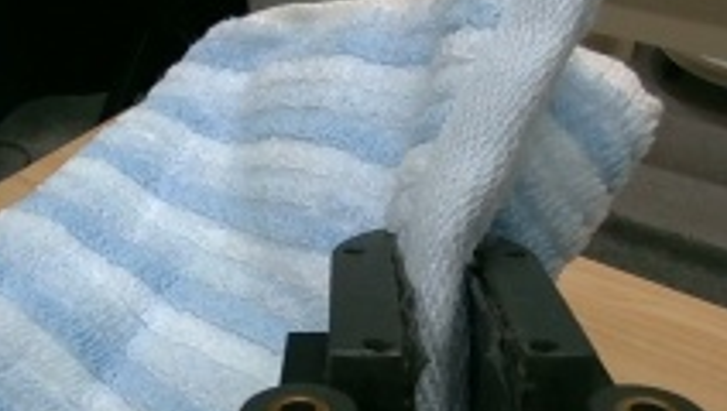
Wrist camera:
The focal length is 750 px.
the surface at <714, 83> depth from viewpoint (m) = 1.83
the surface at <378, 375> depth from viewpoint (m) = 0.08
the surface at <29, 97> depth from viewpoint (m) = 1.67
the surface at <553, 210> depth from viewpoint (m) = 0.13
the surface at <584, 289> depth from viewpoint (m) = 0.45
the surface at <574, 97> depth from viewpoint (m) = 0.13
